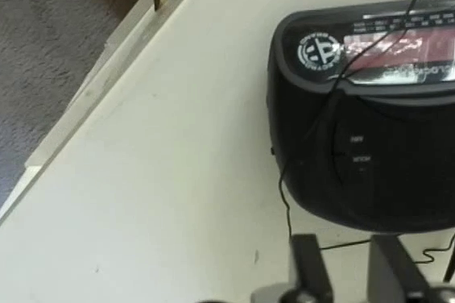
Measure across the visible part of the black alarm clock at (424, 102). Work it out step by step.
True span ~ 10.7 cm
Endpoints: (414, 5), (438, 229)
Span in the image = sqrt((438 - 414)**2 + (229 - 5)**2) = 225 px
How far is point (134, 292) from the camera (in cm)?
36.7
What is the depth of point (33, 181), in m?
0.327
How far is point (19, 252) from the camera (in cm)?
34.9
